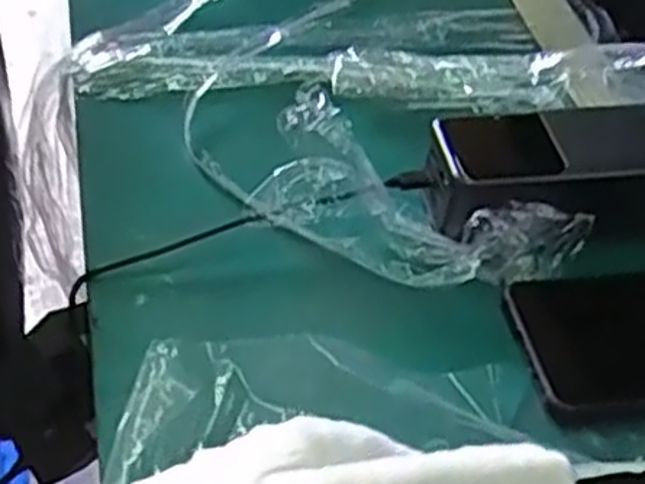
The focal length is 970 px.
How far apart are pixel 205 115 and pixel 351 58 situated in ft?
0.331

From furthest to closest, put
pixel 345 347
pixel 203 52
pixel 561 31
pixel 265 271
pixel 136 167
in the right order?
pixel 561 31 → pixel 203 52 → pixel 136 167 → pixel 265 271 → pixel 345 347

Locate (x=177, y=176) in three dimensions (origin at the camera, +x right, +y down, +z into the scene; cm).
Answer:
(-8.0, -3.6, 52.8)

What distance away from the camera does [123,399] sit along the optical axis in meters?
0.416

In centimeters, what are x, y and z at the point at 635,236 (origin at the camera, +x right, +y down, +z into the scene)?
(16.6, -0.3, 52.7)

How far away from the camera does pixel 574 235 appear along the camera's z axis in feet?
1.647

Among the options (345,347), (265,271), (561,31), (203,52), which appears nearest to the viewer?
(345,347)

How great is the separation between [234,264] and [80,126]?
15.3 centimetres

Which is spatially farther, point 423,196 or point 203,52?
point 203,52

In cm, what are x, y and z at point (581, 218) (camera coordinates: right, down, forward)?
(13.1, -1.2, 49.8)

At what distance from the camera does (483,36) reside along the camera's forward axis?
0.646 m

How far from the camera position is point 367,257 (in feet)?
1.610

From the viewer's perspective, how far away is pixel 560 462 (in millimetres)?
257

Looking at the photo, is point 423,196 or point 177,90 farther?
point 177,90

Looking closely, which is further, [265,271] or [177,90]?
[177,90]

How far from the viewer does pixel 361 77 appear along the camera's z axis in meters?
0.590

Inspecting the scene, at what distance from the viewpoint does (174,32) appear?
609 mm

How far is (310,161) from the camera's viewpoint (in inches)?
19.29

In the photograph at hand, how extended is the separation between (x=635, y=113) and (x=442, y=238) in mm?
128

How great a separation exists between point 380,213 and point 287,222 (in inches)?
2.03

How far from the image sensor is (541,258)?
502 mm

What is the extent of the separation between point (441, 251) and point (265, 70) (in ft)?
0.569

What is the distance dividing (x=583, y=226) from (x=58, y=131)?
0.323 m
